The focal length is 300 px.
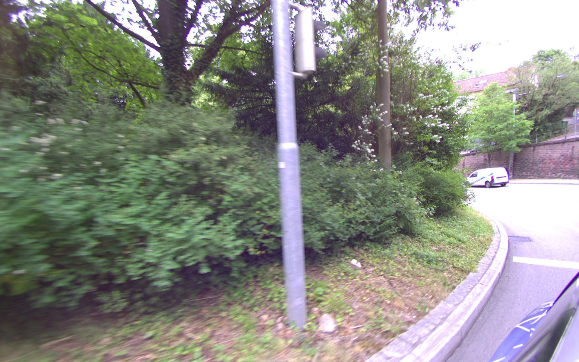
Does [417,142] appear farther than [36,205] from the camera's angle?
Yes

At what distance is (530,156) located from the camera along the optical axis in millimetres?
32815

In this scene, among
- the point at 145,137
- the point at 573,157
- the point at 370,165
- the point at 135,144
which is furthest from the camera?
the point at 573,157

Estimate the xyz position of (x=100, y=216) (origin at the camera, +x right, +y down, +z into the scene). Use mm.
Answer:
(-1545, 312, 2503)

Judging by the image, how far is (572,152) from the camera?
93.7 feet

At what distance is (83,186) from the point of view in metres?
2.96

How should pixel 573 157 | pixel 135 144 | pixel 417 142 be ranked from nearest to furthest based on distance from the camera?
1. pixel 135 144
2. pixel 417 142
3. pixel 573 157

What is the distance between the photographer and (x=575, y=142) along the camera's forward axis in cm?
2830

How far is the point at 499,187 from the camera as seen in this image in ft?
89.0

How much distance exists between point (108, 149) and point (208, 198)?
1234 mm

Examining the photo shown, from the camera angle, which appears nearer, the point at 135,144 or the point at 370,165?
the point at 135,144

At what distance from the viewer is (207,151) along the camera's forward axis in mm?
3110

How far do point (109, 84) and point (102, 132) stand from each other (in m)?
0.56

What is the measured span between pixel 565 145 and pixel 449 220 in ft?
103

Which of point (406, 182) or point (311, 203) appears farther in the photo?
point (406, 182)

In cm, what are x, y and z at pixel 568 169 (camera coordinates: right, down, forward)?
(2724, -76, 2880)

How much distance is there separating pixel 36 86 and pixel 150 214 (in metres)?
8.42

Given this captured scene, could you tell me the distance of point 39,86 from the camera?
8.35 meters

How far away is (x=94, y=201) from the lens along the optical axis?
2.89 m

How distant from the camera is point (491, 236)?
715cm

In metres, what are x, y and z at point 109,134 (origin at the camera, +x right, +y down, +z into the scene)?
(-1.95, -0.45, 3.31)

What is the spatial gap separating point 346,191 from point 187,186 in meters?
2.89

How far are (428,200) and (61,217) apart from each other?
312 inches
